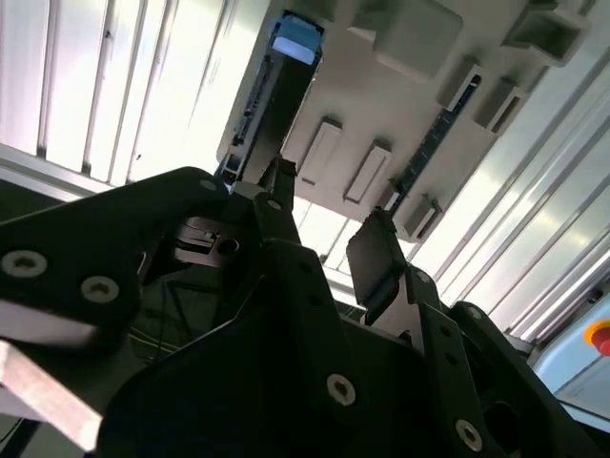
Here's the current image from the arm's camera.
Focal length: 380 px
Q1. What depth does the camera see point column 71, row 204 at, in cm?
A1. 7.6 cm

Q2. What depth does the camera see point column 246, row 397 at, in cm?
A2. 6.4 cm

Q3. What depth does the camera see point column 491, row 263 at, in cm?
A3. 39.0 cm

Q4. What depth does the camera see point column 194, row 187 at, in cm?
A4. 10.1 cm

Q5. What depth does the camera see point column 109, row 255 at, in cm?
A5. 7.0 cm

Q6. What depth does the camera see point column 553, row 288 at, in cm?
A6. 40.2 cm

